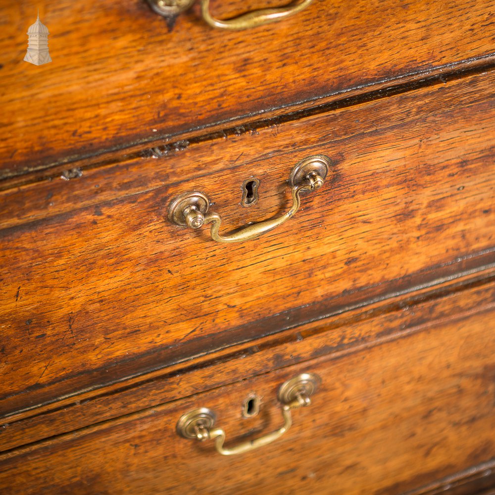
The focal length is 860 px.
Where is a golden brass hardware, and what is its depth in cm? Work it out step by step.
Location: (199, 204)
Opposite edges: (174, 223), (324, 178)
Apparent span = √((324 - 174)² + (223 - 178)²) = 157 px
Actual span ≈ 10.8 cm
Distance from the camera = focal length × actual span / apparent span = 860 × 10.8 / 157 = 59.2 cm
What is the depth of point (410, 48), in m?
0.569
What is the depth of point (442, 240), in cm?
70.2
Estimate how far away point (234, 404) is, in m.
0.735
